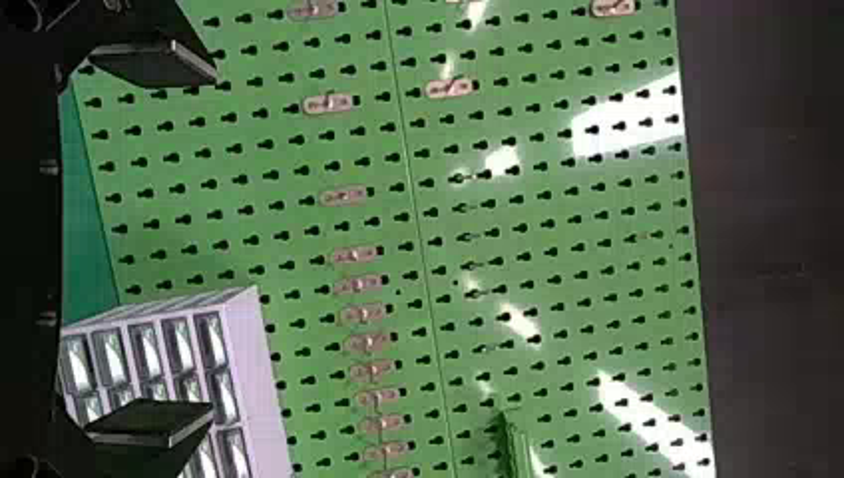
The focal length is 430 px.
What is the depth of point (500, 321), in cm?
75.2
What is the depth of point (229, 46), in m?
0.68
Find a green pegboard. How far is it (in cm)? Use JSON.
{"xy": [522, 214], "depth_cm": 74.1}
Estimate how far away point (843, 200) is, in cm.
184.5
